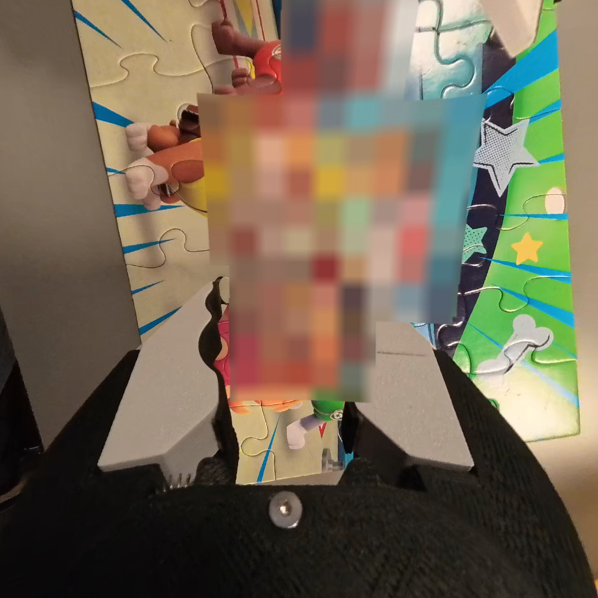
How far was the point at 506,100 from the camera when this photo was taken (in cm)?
15.4

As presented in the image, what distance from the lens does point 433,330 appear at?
0.524 ft

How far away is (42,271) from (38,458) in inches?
9.69

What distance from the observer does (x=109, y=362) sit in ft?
0.501

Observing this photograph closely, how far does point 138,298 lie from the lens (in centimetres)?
15.2

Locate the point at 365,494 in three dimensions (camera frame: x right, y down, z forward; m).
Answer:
(0.012, 0.035, 0.051)

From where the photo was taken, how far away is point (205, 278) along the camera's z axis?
153mm

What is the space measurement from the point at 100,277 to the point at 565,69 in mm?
260

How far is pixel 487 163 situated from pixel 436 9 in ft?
0.257

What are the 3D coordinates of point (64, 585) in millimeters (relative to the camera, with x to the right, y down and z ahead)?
(-34, 42, 39)

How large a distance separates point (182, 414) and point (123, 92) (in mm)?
164

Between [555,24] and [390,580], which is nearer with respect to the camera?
[390,580]

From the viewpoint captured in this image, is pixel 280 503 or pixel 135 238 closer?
pixel 280 503

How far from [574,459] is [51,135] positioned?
1.093ft

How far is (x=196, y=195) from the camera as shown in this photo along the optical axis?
5.89 inches

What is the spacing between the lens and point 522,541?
1.94 inches

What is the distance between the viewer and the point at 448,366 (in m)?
0.086

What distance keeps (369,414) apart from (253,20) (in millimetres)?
185

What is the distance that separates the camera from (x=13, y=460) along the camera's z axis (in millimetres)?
252

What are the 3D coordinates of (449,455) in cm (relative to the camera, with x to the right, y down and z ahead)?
(3.2, 3.4, 6.2)

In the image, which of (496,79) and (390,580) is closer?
(390,580)
